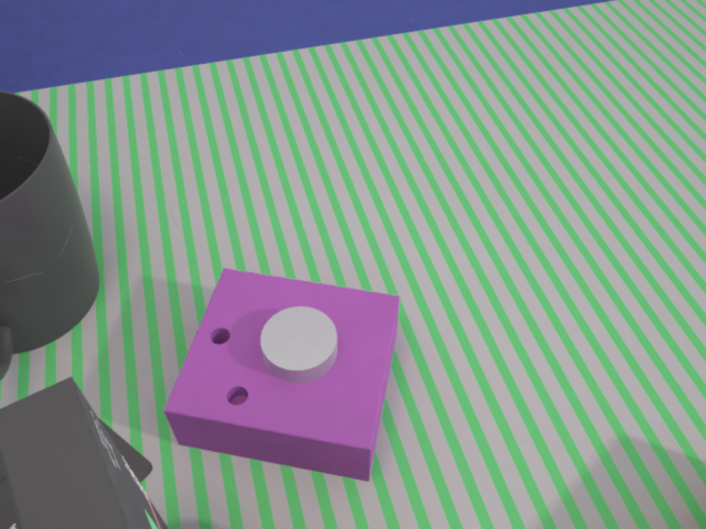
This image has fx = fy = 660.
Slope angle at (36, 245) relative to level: 87°
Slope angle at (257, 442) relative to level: 90°
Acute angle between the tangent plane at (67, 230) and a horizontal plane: 87°
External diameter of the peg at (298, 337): 1.2 inches
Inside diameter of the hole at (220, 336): 0.3 inches
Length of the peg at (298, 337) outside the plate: 0.4 inches
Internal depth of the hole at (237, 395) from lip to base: 0.3 inches
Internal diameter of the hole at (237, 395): 0.3 inches
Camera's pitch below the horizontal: 50°
